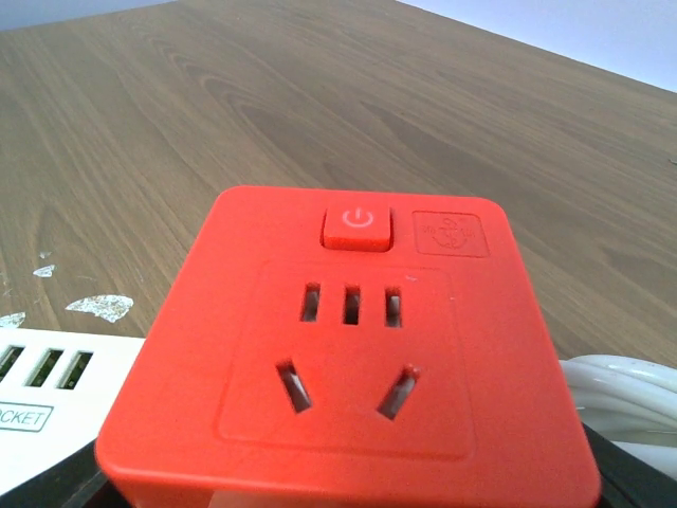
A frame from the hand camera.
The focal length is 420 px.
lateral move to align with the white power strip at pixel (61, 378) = Left: 3.1 in.
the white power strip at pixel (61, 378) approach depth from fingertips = 0.7 in.
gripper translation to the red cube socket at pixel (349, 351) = Right: 0.0 in, up: 1.3 in, back: 1.0 in.
